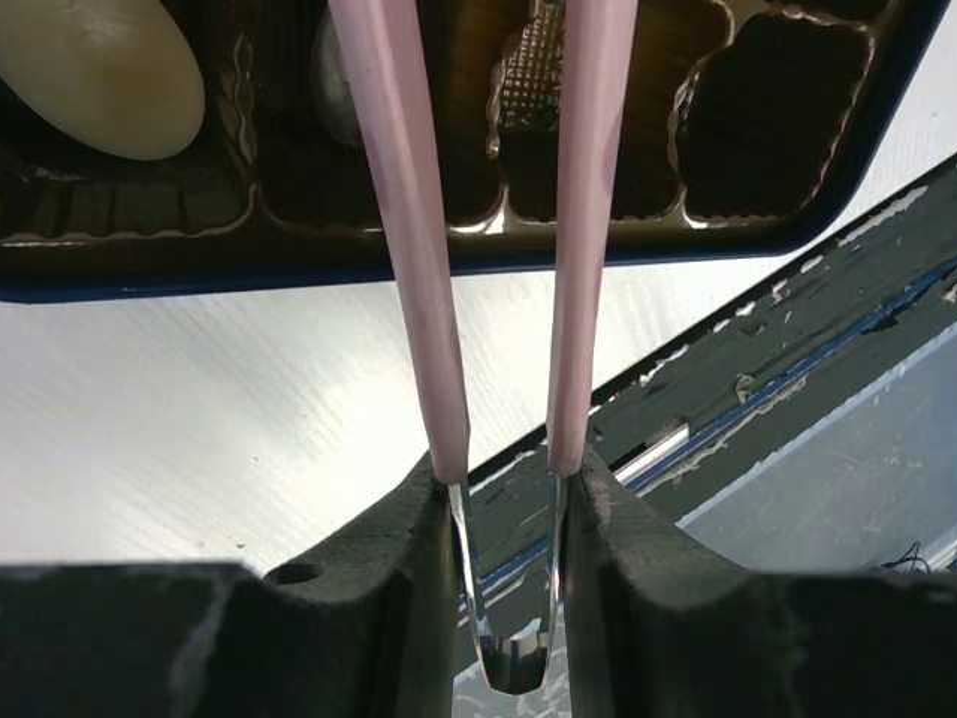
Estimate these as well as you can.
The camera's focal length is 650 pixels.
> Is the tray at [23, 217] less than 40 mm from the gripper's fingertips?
nope
